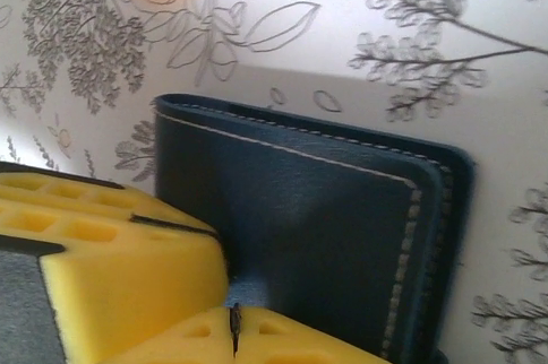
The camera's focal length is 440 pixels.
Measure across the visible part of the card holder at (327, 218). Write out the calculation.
Physical size ≈ 5.8 cm
Edge pixels: (192, 215), (453, 267)
Size in the image = sqrt((453 - 192)^2 + (267 - 215)^2) = 266 px
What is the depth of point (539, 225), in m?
0.073
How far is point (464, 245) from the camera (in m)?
0.082
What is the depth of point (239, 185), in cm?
9.7
